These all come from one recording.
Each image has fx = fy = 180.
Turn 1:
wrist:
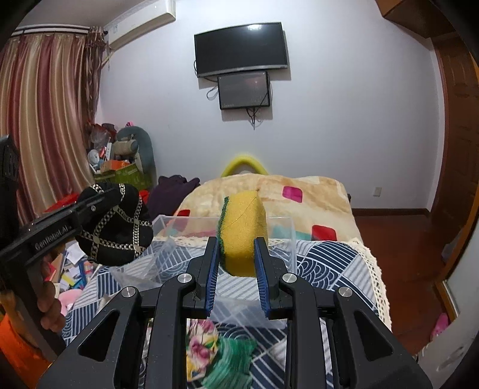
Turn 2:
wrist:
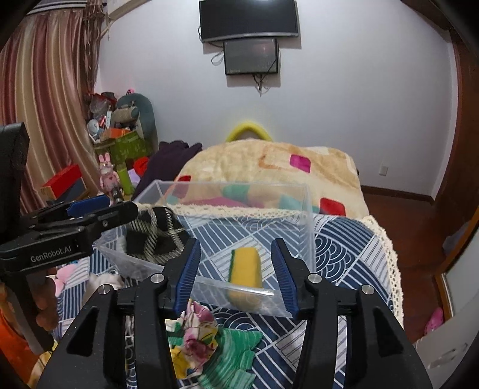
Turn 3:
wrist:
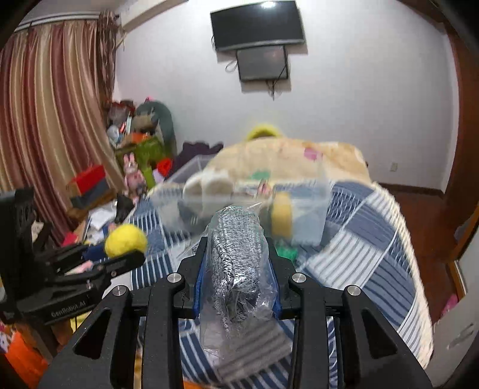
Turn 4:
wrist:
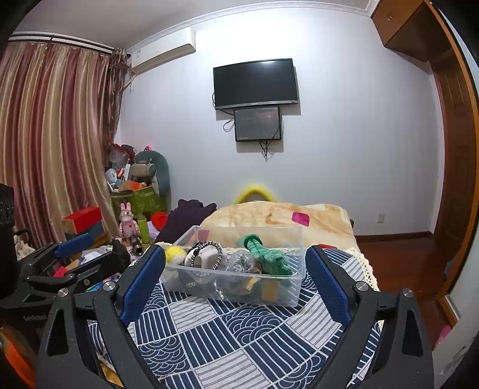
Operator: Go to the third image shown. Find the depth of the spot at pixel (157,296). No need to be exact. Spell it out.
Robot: sixty-two millimetres
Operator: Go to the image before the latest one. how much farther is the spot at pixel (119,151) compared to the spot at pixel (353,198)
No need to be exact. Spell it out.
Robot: one thousand two hundred thirty-nine millimetres
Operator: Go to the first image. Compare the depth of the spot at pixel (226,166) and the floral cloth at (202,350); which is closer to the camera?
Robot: the floral cloth at (202,350)
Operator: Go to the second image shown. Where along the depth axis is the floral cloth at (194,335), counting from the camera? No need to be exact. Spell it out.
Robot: one hundred eighteen millimetres
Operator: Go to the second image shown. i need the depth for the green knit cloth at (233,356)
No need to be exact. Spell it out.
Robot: one hundred twenty millimetres
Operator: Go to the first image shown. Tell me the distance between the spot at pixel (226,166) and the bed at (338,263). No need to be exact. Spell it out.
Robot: one thousand four hundred forty-five millimetres
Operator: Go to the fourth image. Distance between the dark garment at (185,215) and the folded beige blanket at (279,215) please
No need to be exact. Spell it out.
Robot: four hundred sixty millimetres
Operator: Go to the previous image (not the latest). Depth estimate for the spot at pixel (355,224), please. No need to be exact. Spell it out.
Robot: two hundred eleven millimetres
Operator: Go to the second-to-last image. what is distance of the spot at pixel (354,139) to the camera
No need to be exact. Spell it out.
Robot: one thousand two hundred seventy-nine millimetres
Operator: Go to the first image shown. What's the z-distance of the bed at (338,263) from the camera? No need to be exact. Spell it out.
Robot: two hundred thirty-five millimetres
